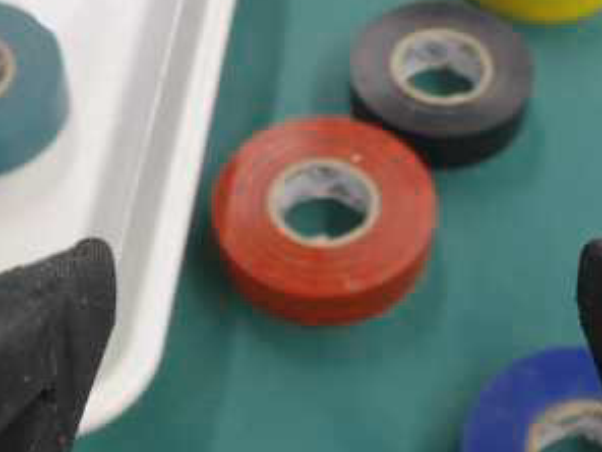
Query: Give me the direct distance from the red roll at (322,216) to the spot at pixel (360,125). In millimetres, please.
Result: 35 millimeters
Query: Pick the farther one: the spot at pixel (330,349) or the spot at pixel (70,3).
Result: the spot at pixel (70,3)
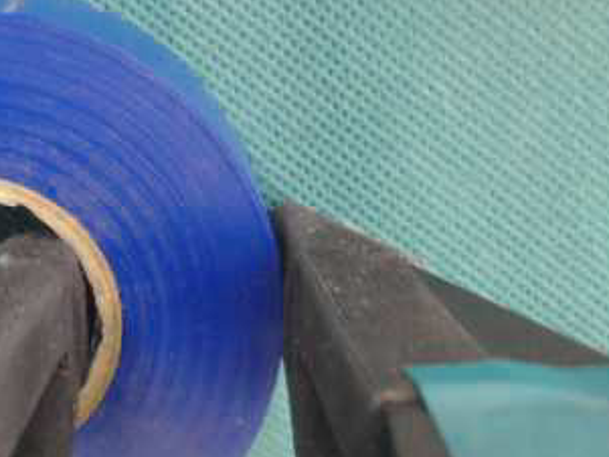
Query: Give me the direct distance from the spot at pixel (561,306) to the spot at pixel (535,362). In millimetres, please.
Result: 71 millimeters
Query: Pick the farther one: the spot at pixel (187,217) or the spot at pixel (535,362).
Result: the spot at pixel (187,217)
